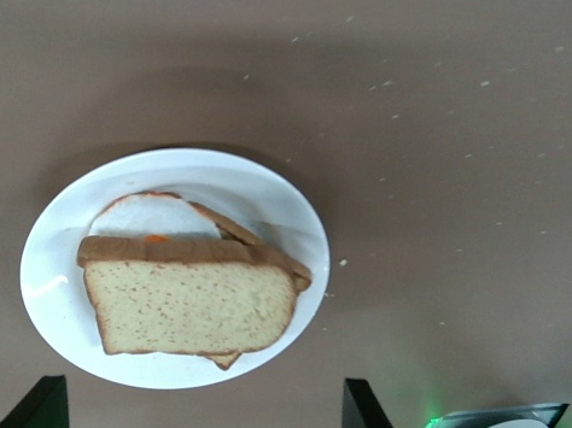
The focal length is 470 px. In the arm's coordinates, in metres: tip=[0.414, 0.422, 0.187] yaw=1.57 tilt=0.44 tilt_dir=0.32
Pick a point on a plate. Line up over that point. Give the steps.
Plate: at (233, 185)
Where the gripper would land: (183, 179)
Gap right in the image ≈ 0.034 m
Gap up in the image ≈ -0.007 m
Image right, in the arm's axes = (cos(yaw), sin(yaw)) = (cos(1.57), sin(1.57)) = (0.001, 1.000)
Image up, in the arm's axes = (-sin(yaw), cos(yaw)) = (-1.000, 0.001)
Move = gap right × image right + gap up × image up = 0.034 × (0.001, 1.000) + (-0.007) × (-1.000, 0.001) = (0.007, 0.034) m
Target = tip + move = (0.414, 0.422) + (0.007, 0.034) = (0.421, 0.456) m
Length of the move = √(0.007² + 0.034²) = 0.035 m
Lined up to begin with (within 0.02 m)? 0.035 ≥ 0.02, so no
